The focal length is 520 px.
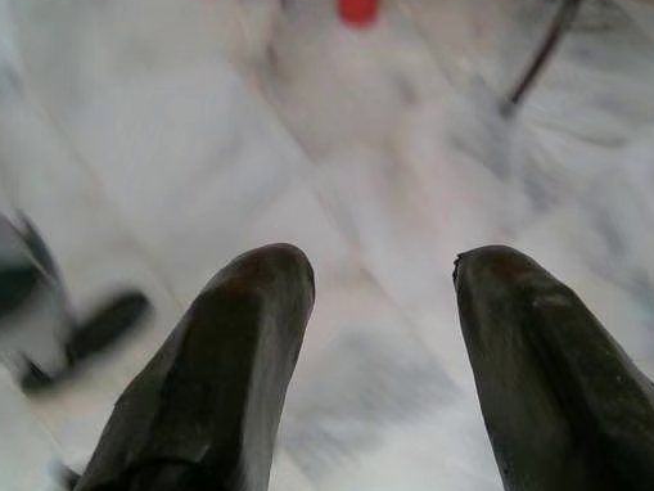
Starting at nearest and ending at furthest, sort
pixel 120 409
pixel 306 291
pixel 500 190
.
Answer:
pixel 120 409, pixel 306 291, pixel 500 190

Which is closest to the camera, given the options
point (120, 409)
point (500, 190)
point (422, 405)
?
point (120, 409)

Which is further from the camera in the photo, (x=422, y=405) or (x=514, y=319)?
(x=422, y=405)

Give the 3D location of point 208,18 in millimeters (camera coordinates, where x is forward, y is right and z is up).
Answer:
(927, -209, 401)

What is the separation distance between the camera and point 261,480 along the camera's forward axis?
6.6 centimetres

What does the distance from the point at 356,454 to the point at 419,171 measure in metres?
0.443

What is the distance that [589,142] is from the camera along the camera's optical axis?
0.857m

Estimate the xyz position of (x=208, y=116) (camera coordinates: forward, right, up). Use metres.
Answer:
(0.874, -0.196, 0.214)

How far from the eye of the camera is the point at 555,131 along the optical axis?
2.827 ft

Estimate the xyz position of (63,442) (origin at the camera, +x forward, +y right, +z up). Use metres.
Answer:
(0.716, -0.353, -0.265)

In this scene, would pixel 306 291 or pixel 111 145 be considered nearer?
pixel 306 291

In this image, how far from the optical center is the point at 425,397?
2.386 feet

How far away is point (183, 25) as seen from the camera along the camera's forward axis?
3.028 feet

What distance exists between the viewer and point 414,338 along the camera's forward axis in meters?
0.756

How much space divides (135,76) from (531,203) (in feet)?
2.291

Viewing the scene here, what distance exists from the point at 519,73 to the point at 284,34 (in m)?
0.420

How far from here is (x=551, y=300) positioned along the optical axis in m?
0.070

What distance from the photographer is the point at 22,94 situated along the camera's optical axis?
89.6 cm

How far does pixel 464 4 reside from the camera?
0.926 m

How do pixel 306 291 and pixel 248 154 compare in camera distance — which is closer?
pixel 306 291

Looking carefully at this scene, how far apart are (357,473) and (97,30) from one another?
84.4cm

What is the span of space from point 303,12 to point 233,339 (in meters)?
0.963

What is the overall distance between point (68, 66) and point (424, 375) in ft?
2.555
